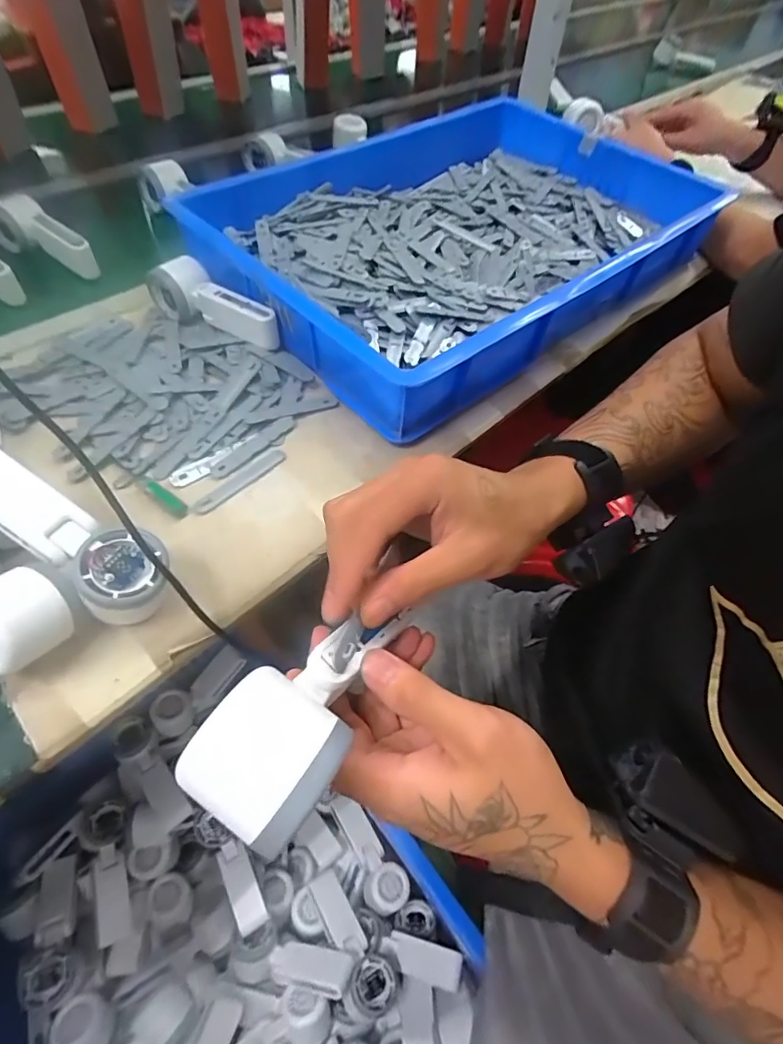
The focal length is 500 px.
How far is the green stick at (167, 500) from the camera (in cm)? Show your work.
Opposite edges: (141, 479), (186, 515)
Real size: about 4.9 cm
Apparent size = sqrt((186 - 141)^2 + (515 - 479)^2) = 58 px
Distance from the camera = focal length * real size / apparent size = 500 * 4.9 / 58 = 42.2 cm
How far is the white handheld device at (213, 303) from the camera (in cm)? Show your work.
Opposite edges: (153, 269), (277, 349)
Real size: about 16.5 cm
Apparent size = sqrt((277 - 153)^2 + (349 - 269)^2) = 148 px
Distance from the camera = focal length * real size / apparent size = 500 * 16.5 / 148 = 55.7 cm
